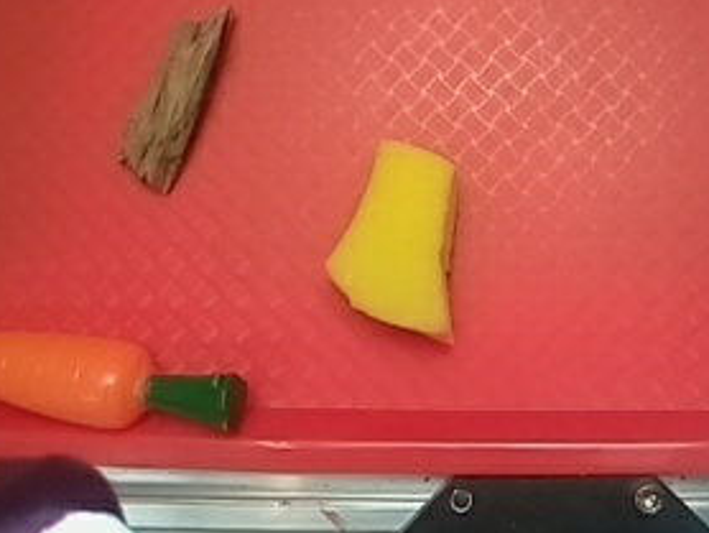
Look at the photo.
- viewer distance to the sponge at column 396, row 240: 0.264 m.
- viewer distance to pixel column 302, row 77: 0.297 m.
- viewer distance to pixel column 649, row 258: 0.280 m.
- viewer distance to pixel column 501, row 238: 0.286 m.
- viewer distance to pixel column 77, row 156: 0.307 m.
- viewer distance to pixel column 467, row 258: 0.288 m.
